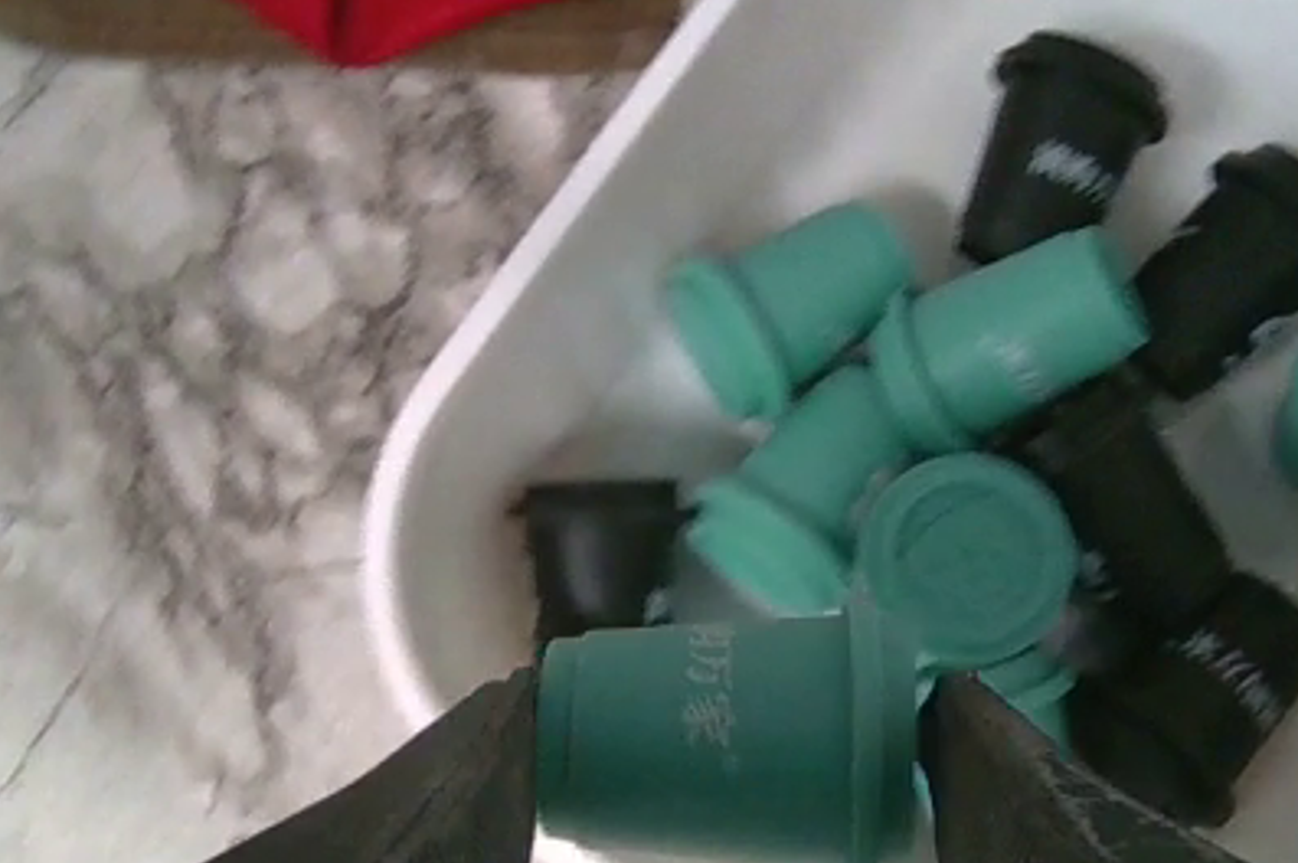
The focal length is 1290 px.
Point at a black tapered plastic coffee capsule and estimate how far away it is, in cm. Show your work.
Location: (1083, 109)
Edge pixels: (989, 141), (1126, 171)
Apparent size = √((1126 - 989)² + (171 - 141)²) = 140 px
Actual size ≈ 2.7 cm
Distance from the camera = focal length · actual size / apparent size = 1290 · 2.7 / 140 = 24.9 cm
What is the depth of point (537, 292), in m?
0.215
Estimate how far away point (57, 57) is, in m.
0.300
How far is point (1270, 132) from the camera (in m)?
0.266
